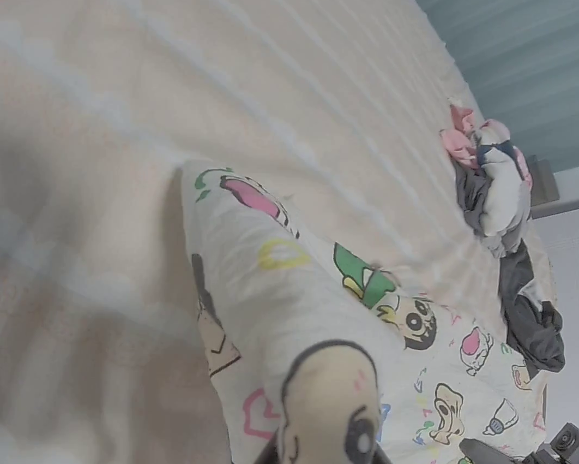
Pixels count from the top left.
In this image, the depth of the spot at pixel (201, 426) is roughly 11.7 cm.
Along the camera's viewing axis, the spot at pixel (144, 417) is 10.3 cm out.
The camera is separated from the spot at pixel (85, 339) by 10.0 cm.
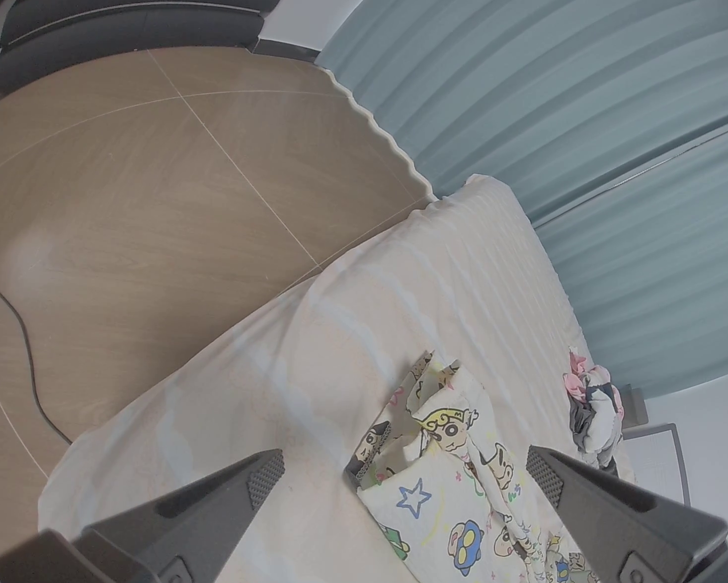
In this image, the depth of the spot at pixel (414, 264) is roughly 30.8 cm.
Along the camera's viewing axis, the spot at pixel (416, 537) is 12.0 cm out.
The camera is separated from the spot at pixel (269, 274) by 66.8 cm.
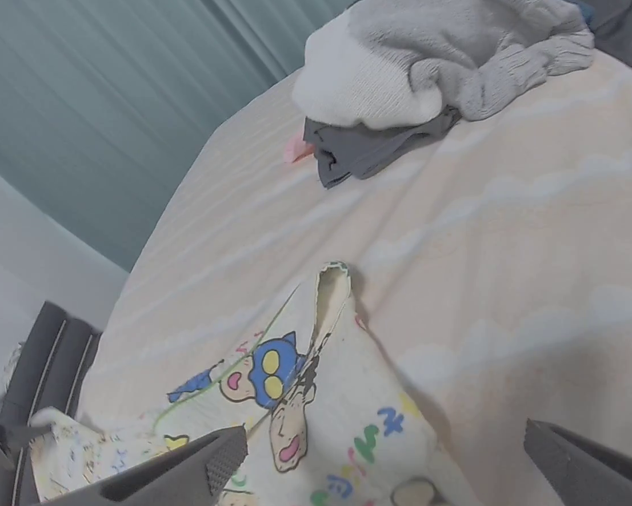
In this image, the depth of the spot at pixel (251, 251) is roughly 27.4 cm.
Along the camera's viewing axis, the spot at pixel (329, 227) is 21.9 cm out.
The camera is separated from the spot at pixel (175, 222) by 57.9 cm.
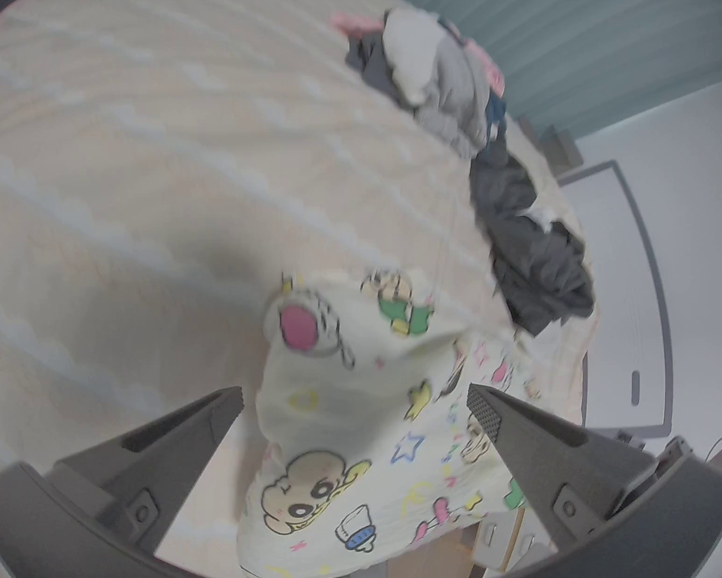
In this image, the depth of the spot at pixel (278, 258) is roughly 16.2 cm.
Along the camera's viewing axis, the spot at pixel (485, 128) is 33.3 cm out.
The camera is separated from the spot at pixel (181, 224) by 12.3 cm.
